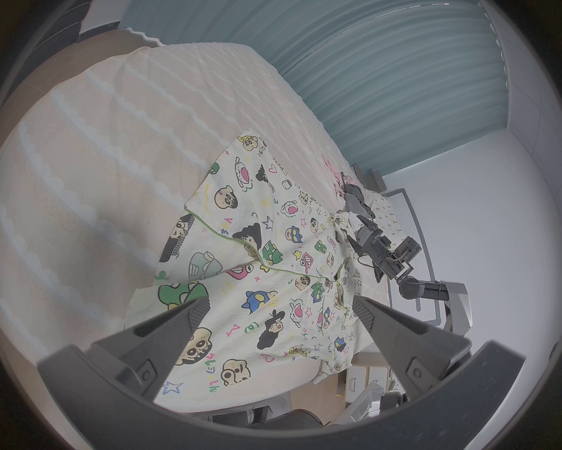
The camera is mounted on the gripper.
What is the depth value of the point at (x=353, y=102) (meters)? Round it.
1.06 meters
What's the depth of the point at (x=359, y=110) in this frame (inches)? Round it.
44 inches
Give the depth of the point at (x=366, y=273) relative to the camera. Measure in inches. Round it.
28 inches
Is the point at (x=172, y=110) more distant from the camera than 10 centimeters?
Yes
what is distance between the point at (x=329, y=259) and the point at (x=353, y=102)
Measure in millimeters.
1463 millimeters
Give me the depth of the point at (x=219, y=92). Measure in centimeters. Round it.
29 centimeters
